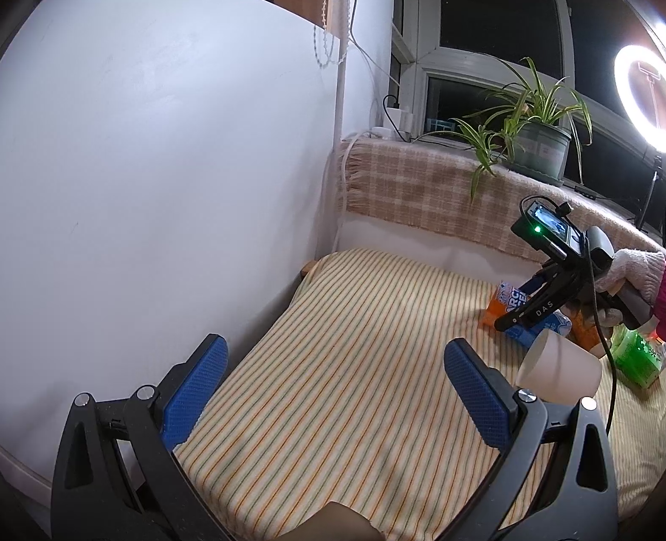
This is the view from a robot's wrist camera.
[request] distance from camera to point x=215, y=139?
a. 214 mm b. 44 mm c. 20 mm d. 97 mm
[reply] a
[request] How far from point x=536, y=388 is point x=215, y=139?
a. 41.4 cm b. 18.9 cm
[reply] a
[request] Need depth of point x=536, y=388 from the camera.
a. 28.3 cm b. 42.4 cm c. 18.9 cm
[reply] c
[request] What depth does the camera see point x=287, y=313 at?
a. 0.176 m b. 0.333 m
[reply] b
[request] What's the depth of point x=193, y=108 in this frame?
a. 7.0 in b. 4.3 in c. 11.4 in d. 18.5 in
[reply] a
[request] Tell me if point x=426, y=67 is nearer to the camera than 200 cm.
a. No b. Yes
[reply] b
